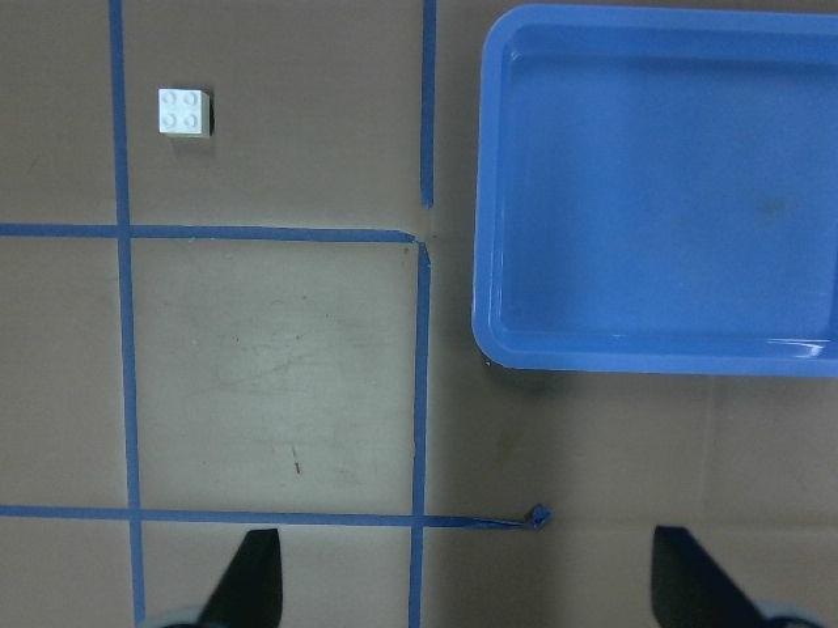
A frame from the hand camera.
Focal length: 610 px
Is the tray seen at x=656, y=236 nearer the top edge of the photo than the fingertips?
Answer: yes
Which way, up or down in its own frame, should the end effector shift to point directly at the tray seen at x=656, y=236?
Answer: up
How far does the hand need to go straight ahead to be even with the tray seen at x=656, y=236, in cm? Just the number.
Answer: 34
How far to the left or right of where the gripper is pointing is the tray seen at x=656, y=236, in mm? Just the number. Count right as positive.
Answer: 171
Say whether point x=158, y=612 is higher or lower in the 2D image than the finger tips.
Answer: lower
